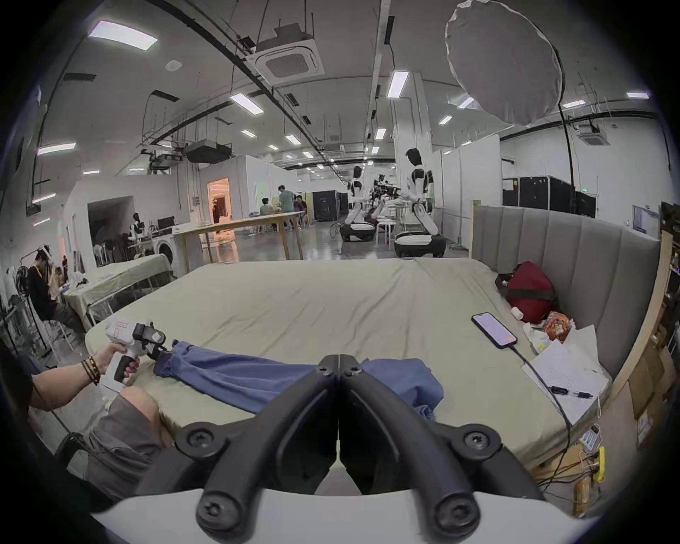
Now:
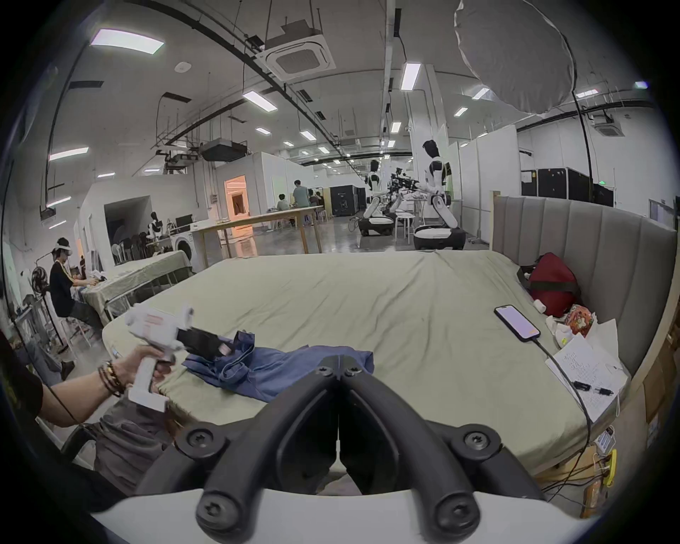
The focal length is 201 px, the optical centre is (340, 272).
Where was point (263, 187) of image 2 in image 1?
[246, 190]
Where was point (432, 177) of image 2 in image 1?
[414, 184]
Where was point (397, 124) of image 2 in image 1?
[382, 131]
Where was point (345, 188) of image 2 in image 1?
[327, 194]
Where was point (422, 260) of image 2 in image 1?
[401, 267]
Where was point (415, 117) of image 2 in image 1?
[400, 124]
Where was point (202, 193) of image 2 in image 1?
[185, 194]
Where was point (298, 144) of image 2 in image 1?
[283, 148]
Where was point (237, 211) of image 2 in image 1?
[219, 215]
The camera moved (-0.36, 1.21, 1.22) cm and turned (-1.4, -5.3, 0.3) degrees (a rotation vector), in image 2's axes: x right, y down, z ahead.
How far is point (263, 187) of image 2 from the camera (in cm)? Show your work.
In image 1: (246, 190)
Lens distortion: too large to triangulate
Estimated depth: about 655.9 cm
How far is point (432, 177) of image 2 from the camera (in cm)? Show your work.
In image 1: (414, 184)
Lens distortion: too large to triangulate
Estimated depth: about 217.3 cm
